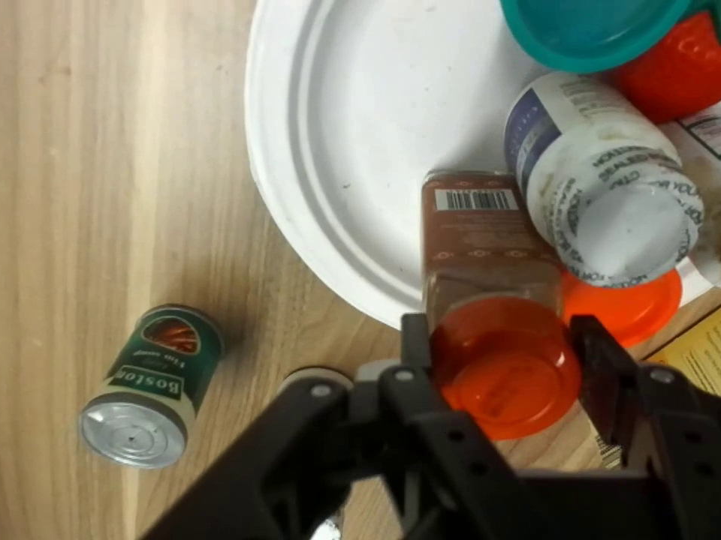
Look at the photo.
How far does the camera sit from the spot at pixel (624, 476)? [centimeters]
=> 9.3 cm
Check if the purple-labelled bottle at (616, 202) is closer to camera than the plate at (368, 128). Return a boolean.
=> true
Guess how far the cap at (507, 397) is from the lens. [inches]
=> 6.0 in
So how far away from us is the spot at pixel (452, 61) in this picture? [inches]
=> 8.0 in
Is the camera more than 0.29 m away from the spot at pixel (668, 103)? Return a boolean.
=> false
